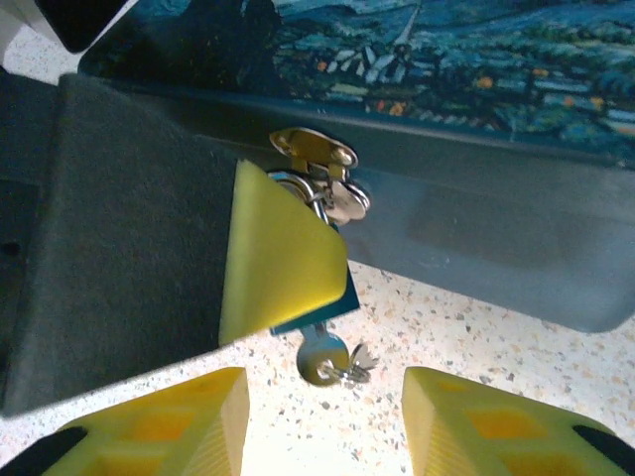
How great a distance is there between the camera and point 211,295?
0.07 meters

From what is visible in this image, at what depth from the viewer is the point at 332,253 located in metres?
0.10

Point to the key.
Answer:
[322,358]

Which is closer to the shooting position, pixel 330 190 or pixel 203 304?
pixel 203 304

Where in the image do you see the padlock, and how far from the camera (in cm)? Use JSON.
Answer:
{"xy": [335, 303], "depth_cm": 9.9}

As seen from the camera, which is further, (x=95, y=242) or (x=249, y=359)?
(x=249, y=359)

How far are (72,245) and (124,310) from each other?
1.4cm

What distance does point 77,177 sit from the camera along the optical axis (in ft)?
0.21

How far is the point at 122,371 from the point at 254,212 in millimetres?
36

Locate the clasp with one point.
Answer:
(313, 149)

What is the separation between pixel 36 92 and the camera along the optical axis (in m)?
0.07

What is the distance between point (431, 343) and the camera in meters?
0.17

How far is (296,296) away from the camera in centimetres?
8.4

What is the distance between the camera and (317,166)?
0.337 feet

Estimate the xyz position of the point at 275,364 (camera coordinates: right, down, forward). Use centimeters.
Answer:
(-2.2, 6.1, 19.3)

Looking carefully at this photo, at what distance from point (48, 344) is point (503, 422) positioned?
8.0 cm

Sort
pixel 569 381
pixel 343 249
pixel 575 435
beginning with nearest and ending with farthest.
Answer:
pixel 575 435 < pixel 343 249 < pixel 569 381

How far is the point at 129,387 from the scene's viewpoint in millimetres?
222

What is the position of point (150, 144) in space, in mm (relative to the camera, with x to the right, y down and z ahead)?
(-30, -17, 69)
